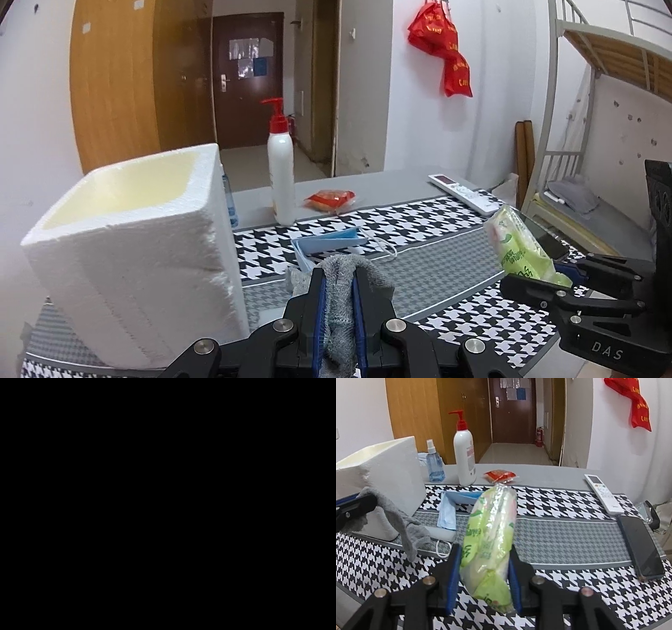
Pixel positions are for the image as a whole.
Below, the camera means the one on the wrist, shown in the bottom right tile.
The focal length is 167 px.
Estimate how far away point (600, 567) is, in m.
0.20
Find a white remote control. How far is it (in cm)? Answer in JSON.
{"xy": [602, 489], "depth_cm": 34.5}
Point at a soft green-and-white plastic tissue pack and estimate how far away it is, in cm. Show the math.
Position in the image: (491, 538)
Endpoints: (462, 547), (511, 549)
Apparent size = sqrt((511 - 462)^2 + (549 - 547)^2) = 49 px
Real size: about 3.3 cm
Depth = focal length * real size / apparent size = 167 * 3.3 / 49 = 11.2 cm
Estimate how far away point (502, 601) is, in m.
0.09
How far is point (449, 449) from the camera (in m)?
1.57
